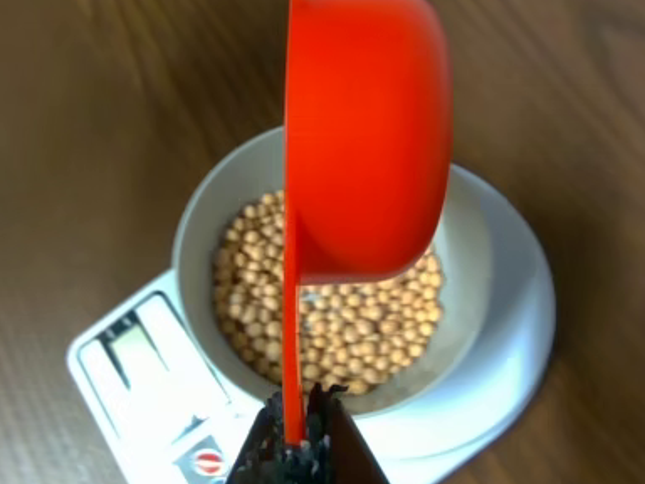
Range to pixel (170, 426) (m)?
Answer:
It's about 0.251 meters away.
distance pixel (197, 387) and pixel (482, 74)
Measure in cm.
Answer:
Best guess: 24.0 centimeters.
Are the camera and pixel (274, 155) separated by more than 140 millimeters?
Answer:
Yes
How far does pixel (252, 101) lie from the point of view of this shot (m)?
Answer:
Around 0.331 meters.
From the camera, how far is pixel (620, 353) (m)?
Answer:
I'd say 0.272 meters.
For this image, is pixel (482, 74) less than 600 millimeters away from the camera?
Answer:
Yes
